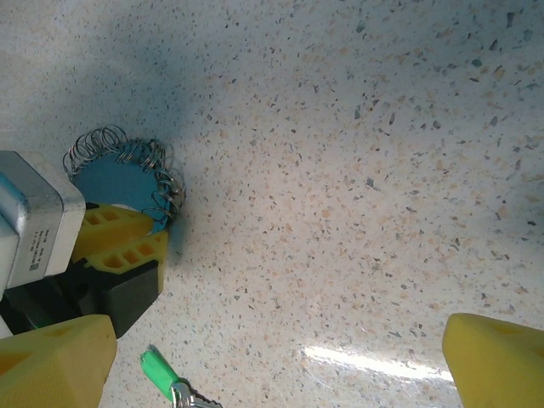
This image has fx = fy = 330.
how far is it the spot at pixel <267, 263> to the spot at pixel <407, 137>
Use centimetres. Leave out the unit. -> 9.9
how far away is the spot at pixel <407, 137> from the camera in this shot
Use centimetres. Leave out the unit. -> 13.7
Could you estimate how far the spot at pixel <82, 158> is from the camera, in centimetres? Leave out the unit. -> 31.9
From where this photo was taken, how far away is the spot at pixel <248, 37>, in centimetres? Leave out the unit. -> 18.3
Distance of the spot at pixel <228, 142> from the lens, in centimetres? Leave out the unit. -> 20.0
